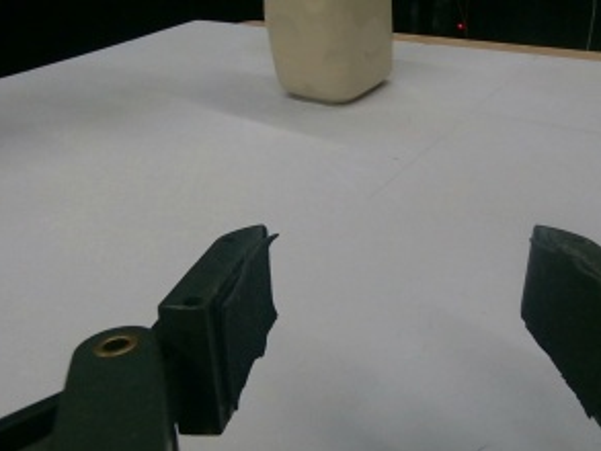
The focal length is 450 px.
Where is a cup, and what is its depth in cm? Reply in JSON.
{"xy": [333, 46], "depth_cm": 31.7}
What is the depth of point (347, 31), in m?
0.316
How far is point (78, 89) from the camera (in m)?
0.438
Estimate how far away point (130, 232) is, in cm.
23.5
